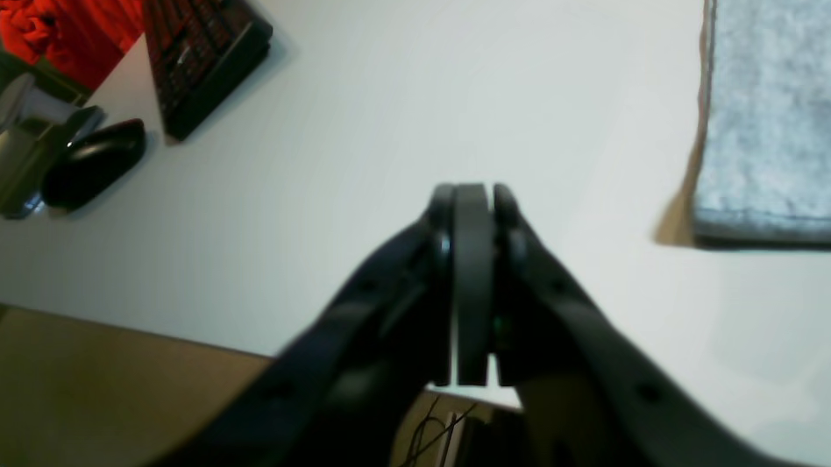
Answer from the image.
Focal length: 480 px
> What's the physical length of the mouse at (93,162) in centimeters? Answer in a sentence.
I'd guess 10.9 cm.
> distance the black keyboard at (201,40) and the mouse at (93,162)
Answer in centimeters. Tell me briefly.
14.0 cm or so.
> To pick up the mouse at (93,162), how wide is it across in centimeters? Tell me briefly.
4.9 cm or so.
